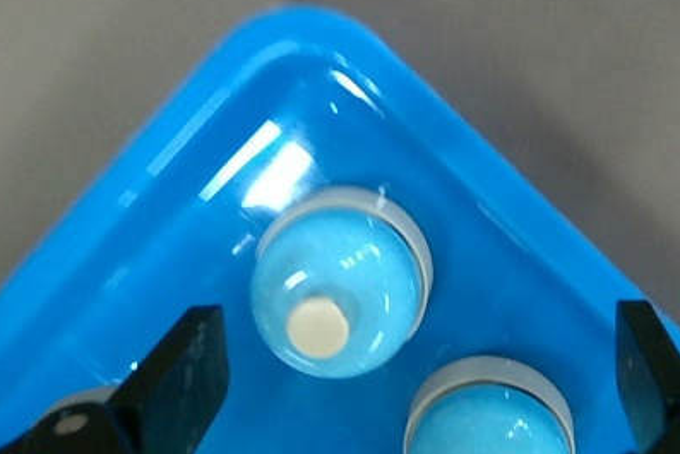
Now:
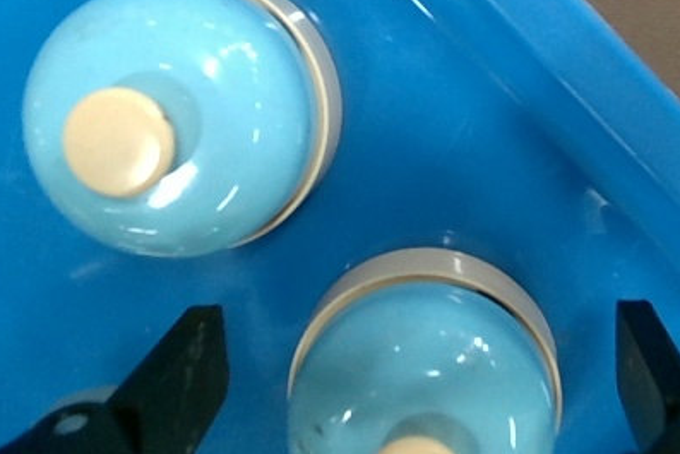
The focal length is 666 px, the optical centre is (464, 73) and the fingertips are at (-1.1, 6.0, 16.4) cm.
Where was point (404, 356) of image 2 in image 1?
[477, 435]
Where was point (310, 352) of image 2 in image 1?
[419, 429]
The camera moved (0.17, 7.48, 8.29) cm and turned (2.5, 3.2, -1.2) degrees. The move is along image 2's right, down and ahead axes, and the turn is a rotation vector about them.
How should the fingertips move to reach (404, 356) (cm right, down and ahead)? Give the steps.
In image 1: (477, 435)
Lens distortion: small
With the camera's turn undone = (477, 435) rotated by (-2.5, -3.2, 1.2) degrees = (432, 474)
Shift in y = 474 - 356 = 118 px
Pixels from centre = 474 - 73 = 401 px
Depth = (focal length · move down - pixels from centre · move ahead) / shift = (666 · 7.48 - 401 · 8.29) / 118 = (4981.68 - 3324.29) / 118 = 1657.39 / 118 = 14.0 cm
Right of the camera = (x - centre x) · depth / focal length = (404 - 464) · 14.0 / 666 = -1.3 cm
Down from the camera = (y - centre y) · depth / focal length = (356 - 73) · 14.0 / 666 = 5.9 cm
From the fingertips = (right, down, depth) - fingertips = (-1.3, 5.9, 14.0) - (-1.1, 6.0, 16.4) = (-0.2, -0.1, -2.4) cm
Between the fingers? yes
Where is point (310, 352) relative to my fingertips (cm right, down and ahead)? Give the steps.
In image 1: (419, 429)
Lens distortion: small
With the camera's turn undone = (419, 429) rotated by (-2.5, -3.2, 1.2) degrees = (372, 468)
Shift in y = 468 - 352 = 116 px
Pixels from centre = 468 - 73 = 395 px
Depth = (focal length · move down - pixels from centre · move ahead) / shift = (666 · 7.48 - 395 · 8.29) / 116 = (4981.68 - 3274.55) / 116 = 1707.13 / 116 = 14.7 cm
Right of the camera = (x - centre x) · depth / focal length = (310 - 464) · 14.7 / 666 = -3.4 cm
Down from the camera = (y - centre y) · depth / focal length = (352 - 73) · 14.7 / 666 = 6.2 cm
From the fingertips = (right, down, depth) - fingertips = (-3.4, 6.2, 14.7) - (-1.1, 6.0, 16.4) = (-2.3, 0.2, -1.7) cm
Between the fingers? maybe
